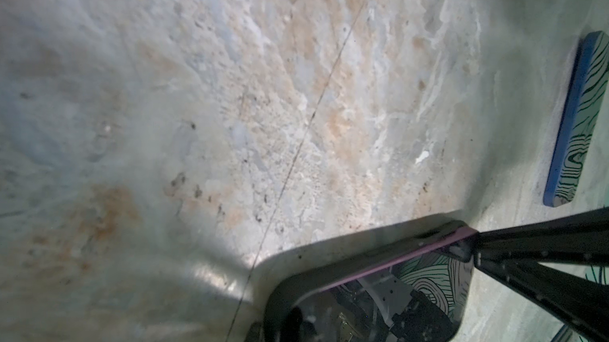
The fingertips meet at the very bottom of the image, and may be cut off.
Query: Determine the displacement, expressed in the gripper frame, that brings the fingertips to the black phone case at (278,296). A rough figure will do.
Result: Go 0.00 m to the right, 0.01 m up and 0.01 m forward.
